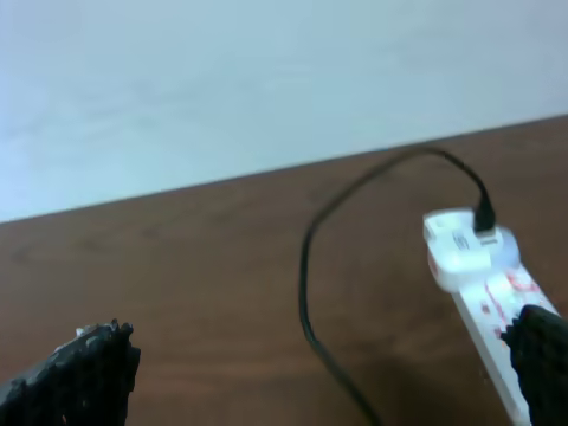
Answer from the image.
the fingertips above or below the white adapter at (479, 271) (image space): below
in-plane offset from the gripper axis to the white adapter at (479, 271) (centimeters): right 13.6, down 10.1
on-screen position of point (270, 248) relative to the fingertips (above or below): above
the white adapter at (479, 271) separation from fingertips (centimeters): 25.4
